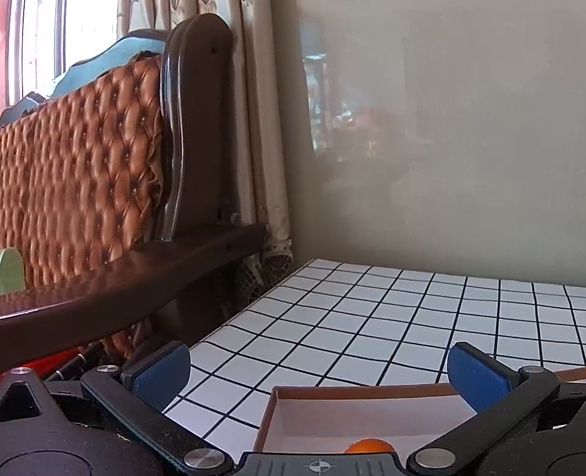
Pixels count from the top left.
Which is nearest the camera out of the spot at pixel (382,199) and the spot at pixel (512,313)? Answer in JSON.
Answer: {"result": "spot at pixel (512,313)"}
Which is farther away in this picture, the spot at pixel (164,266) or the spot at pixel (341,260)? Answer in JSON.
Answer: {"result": "spot at pixel (341,260)"}
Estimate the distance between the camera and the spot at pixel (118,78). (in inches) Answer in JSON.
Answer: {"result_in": 22}
